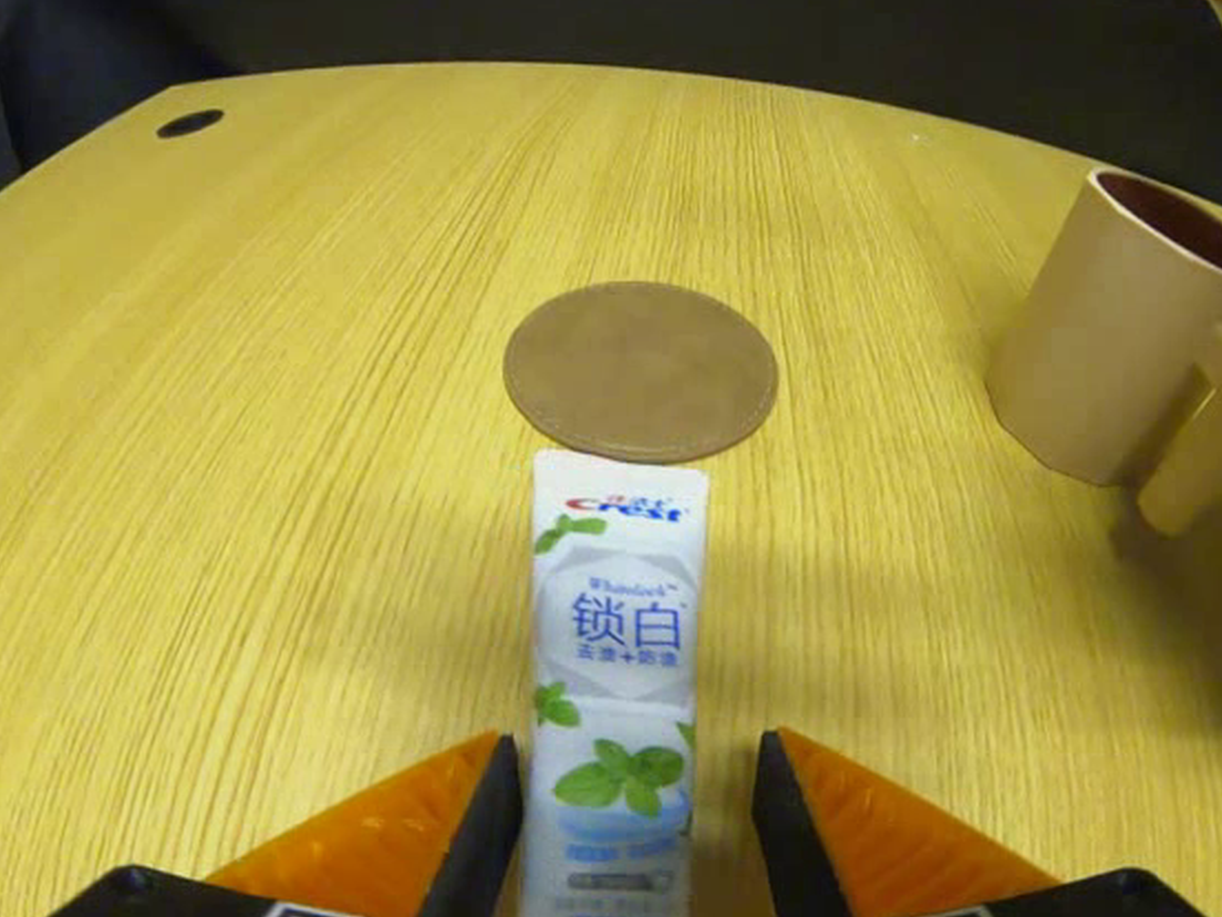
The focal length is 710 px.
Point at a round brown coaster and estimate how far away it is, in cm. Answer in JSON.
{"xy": [636, 366], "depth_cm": 24.0}
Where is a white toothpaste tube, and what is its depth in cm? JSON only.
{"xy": [578, 898], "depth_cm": 11.1}
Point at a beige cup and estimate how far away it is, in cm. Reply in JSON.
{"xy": [1150, 371], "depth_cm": 18.0}
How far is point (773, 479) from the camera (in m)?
0.21
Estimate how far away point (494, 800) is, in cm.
11.8
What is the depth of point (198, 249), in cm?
27.5
